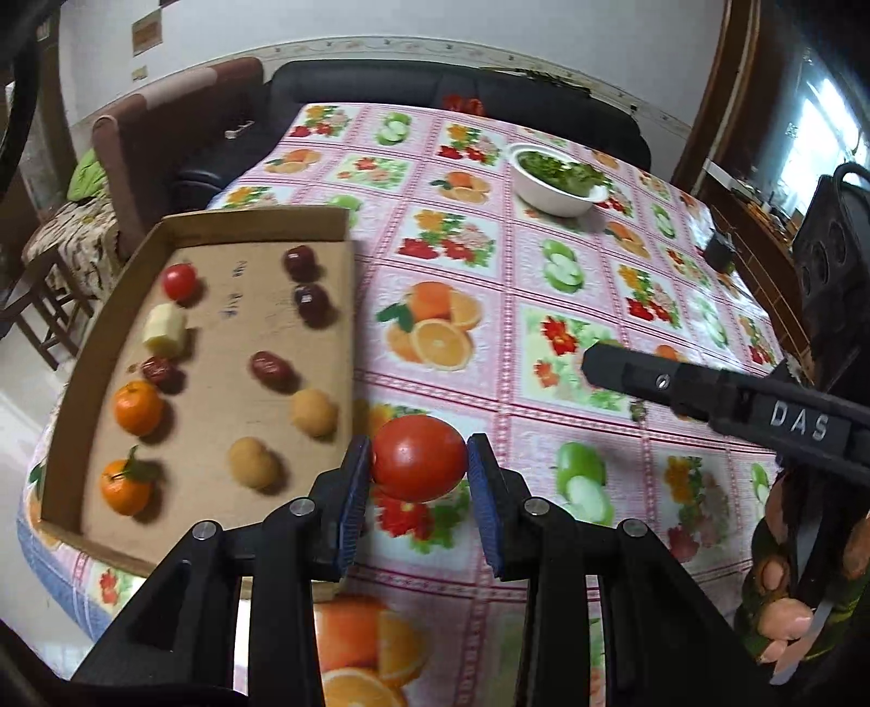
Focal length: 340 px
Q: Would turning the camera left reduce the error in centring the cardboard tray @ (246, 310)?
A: Yes.
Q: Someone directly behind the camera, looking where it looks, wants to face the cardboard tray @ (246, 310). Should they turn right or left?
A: Left.
